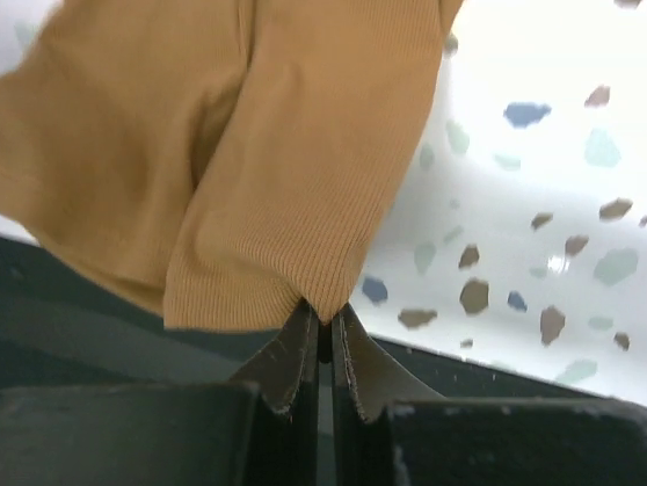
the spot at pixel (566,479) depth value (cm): 3
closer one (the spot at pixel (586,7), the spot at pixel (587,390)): spot at pixel (586,7)
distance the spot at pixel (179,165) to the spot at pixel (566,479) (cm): 20
